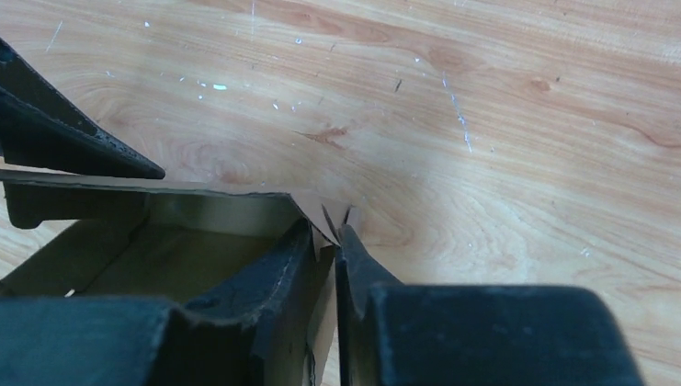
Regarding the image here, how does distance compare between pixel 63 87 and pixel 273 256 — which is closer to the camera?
pixel 273 256

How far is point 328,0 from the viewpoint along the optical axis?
0.22 meters

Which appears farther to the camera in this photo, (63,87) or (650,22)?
(63,87)

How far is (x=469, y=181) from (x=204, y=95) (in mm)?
160

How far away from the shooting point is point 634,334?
0.18 meters

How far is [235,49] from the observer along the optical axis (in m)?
0.23

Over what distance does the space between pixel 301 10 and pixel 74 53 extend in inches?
6.19

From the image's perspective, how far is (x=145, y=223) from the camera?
21.2 cm

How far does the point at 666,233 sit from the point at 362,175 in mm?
144

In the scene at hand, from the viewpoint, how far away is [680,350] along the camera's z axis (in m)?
0.17

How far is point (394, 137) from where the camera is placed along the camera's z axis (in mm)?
209

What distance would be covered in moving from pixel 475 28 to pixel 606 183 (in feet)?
0.33

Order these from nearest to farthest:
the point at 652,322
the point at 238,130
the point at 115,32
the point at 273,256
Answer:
the point at 273,256 < the point at 652,322 < the point at 238,130 < the point at 115,32

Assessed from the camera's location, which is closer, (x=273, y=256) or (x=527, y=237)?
(x=273, y=256)

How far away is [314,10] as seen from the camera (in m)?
0.23

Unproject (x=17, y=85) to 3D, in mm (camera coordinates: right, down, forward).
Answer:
(-94, -32, 113)

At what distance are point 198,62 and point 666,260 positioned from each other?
0.872ft

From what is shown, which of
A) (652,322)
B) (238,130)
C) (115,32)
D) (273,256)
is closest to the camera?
(273,256)

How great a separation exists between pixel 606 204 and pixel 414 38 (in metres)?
0.13

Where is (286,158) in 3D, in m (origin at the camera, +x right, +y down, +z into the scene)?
(-0.030, -0.019, 0.220)

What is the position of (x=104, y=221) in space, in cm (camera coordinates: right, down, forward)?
(-11.2, 1.3, 18.6)

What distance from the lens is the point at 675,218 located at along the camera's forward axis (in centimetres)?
18.0

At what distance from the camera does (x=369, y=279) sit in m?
0.09
